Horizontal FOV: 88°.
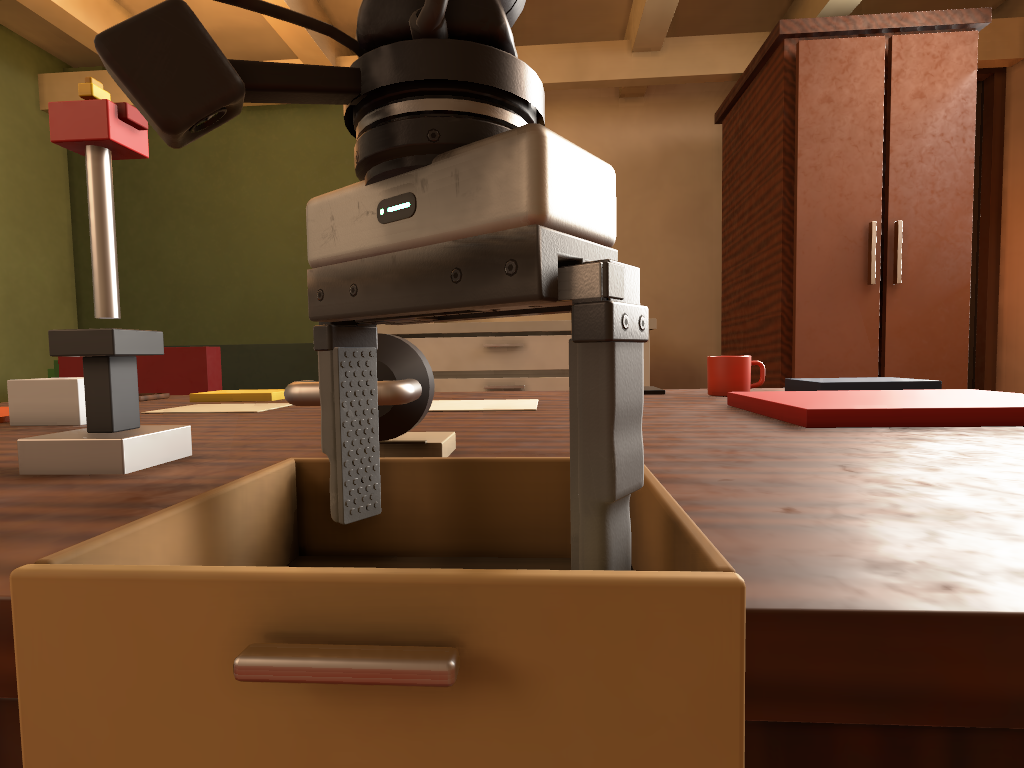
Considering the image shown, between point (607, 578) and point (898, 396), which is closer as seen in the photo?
point (607, 578)

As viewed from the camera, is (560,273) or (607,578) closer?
(607,578)

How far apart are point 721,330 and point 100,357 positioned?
3.648 meters

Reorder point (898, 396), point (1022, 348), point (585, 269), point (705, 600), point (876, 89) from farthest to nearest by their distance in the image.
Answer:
point (1022, 348) > point (876, 89) > point (898, 396) > point (585, 269) > point (705, 600)

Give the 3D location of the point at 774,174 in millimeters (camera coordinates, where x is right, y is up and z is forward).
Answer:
(1369, 1093, 2779)

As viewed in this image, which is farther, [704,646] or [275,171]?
[275,171]

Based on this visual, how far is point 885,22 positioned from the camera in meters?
2.572

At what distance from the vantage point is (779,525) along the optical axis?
333 mm

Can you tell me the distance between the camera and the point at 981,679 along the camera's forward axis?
22.1 centimetres

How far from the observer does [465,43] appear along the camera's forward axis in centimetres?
15.6

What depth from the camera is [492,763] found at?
0.127m

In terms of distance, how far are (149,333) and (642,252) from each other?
382.3 cm

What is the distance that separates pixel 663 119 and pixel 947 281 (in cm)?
223.2

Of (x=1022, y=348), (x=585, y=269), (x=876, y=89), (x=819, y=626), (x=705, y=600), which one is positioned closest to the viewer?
(x=705, y=600)

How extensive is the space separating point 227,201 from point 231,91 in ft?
14.210

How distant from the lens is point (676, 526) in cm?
16.3

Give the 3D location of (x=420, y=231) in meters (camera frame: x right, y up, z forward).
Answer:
(-0.029, 0.048, 0.167)

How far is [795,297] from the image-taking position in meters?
2.647

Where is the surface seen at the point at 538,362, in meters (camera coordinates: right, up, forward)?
(0.155, 0.126, 3.126)

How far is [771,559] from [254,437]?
2.220 ft

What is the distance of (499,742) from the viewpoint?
0.126 meters

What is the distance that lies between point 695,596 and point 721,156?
4.454 meters

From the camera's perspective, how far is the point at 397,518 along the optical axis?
270mm
